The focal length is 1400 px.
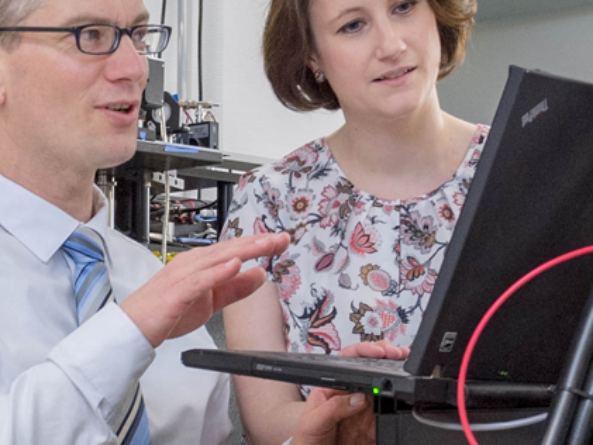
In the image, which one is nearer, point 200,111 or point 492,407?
point 492,407

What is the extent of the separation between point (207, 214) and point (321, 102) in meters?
0.98

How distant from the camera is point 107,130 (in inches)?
50.2

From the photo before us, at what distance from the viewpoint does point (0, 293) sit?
1.20 metres

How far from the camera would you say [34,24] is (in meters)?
1.29

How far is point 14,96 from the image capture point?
1293 mm

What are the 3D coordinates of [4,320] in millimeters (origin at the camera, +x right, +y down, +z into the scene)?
(-249, 83, 1187)

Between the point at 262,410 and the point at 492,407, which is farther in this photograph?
the point at 262,410

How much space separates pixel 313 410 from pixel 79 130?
0.33 m

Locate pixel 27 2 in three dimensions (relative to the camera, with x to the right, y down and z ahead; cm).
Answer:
(-25, -20, 130)

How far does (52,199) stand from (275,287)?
31cm

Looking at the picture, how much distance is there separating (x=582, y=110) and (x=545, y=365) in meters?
0.18

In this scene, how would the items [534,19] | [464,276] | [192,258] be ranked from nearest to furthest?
[464,276]
[192,258]
[534,19]

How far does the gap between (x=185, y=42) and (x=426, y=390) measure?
305 centimetres

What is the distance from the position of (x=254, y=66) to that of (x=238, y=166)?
1.48 metres

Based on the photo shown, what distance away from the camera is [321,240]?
1554 millimetres

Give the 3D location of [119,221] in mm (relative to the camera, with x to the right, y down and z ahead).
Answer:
(-298, -1, 2348)

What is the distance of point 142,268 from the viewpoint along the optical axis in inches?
55.7

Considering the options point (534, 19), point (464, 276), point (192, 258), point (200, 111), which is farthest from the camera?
point (534, 19)

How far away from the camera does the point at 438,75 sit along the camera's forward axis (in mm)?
1726

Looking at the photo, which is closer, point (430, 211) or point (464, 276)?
point (464, 276)

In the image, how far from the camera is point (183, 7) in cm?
384

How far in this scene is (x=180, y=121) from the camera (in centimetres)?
301
